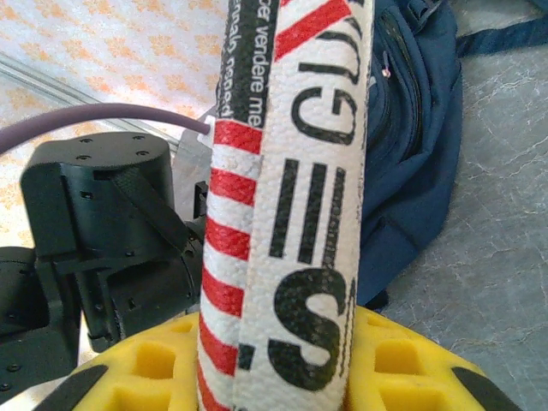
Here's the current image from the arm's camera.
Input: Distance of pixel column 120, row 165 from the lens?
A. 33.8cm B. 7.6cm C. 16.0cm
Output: C
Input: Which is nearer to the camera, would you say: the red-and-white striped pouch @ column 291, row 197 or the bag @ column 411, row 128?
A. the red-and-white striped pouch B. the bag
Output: A
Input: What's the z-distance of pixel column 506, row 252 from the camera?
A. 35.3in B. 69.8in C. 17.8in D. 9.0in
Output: D
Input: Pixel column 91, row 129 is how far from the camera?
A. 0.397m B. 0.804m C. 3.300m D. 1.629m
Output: B
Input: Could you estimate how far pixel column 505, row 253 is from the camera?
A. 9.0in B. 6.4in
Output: A
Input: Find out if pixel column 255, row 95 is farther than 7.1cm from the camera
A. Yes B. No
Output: B
